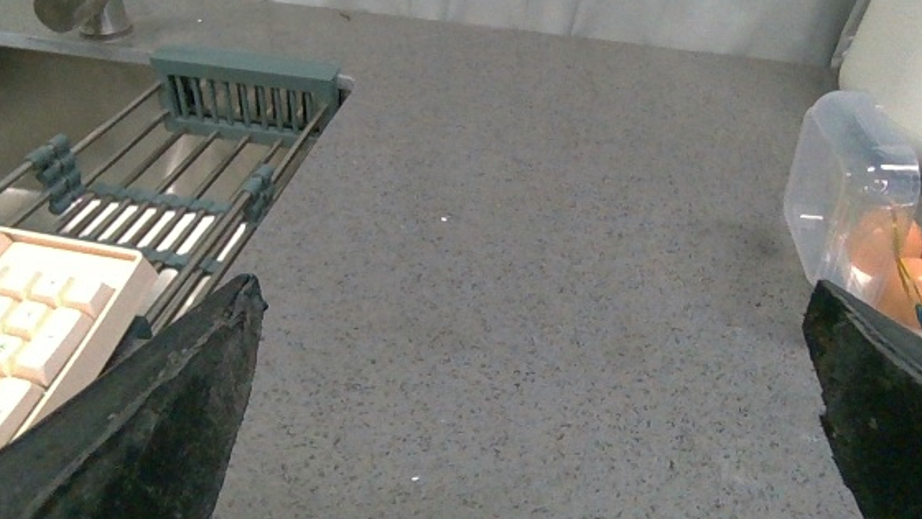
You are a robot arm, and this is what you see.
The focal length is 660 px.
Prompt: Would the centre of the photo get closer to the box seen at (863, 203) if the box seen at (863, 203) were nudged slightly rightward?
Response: no

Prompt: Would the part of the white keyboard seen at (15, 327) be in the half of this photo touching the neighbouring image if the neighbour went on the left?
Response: yes

